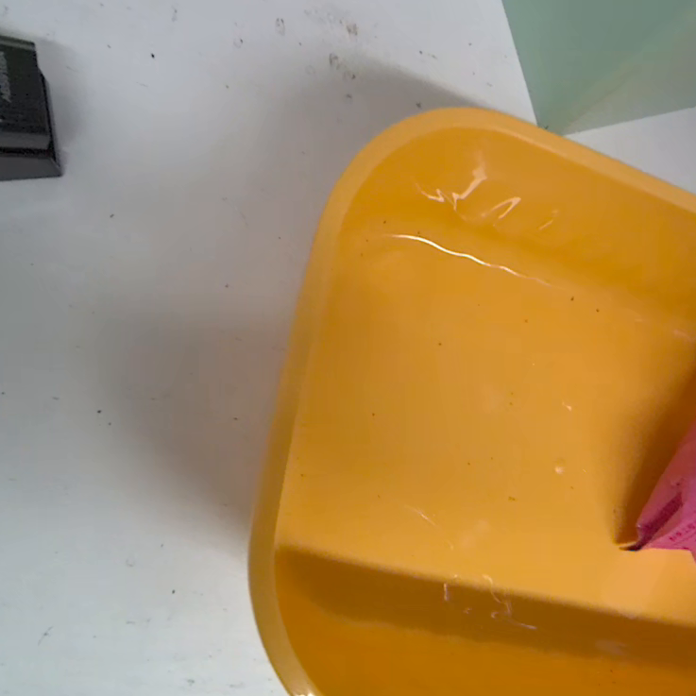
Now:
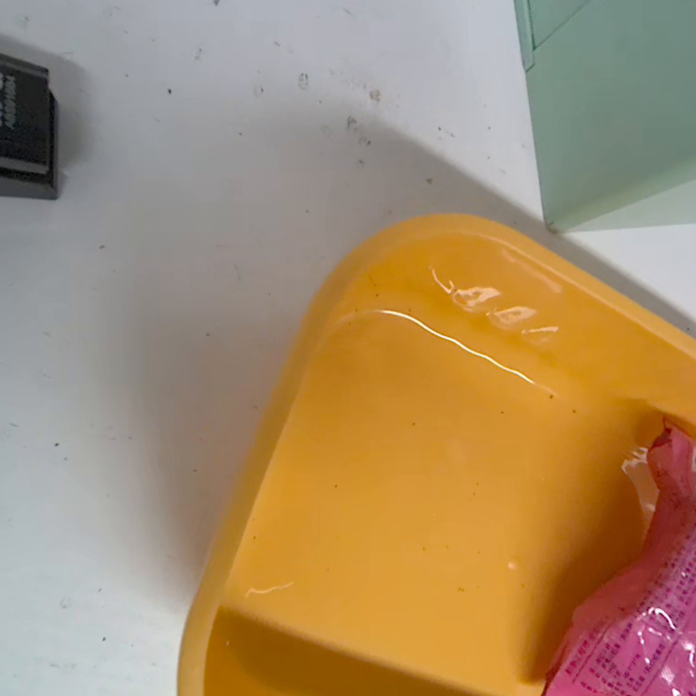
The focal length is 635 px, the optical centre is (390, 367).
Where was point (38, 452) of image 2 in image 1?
[83, 421]
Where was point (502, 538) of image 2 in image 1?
[546, 445]
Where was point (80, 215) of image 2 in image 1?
[87, 188]
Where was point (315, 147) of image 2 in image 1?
[302, 89]
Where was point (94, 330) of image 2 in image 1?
[118, 296]
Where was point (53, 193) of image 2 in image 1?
[57, 169]
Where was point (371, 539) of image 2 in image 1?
[416, 462]
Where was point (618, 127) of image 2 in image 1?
[598, 9]
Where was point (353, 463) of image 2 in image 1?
[387, 390]
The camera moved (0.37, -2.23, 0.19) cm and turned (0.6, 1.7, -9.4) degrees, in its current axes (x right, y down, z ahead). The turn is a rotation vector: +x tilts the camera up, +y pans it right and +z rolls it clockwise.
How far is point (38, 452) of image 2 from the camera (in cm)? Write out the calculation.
In image 1: (83, 421)
Lens distortion: small
Corrected for the turn = (83, 421) rotated by (-0.6, -1.7, 9.4) degrees = (54, 375)
Disparity in y = 375 - 452 = -77 px
Pixels from centre = 375 - 367 = 8 px
Depth = (focal length * move down - pixels from centre * move ahead) / disparity = (635 * (-2.23) - 8 * 0.19) / (-77) = (-1416.05 - 1.52) / (-77) = -1417.57 / (-77) = 18.4 cm
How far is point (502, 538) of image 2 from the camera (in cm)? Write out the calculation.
In image 1: (546, 445)
Lens distortion: small, but non-square pixels can throw off triangulation
Estimated depth ≈ 24.5 cm
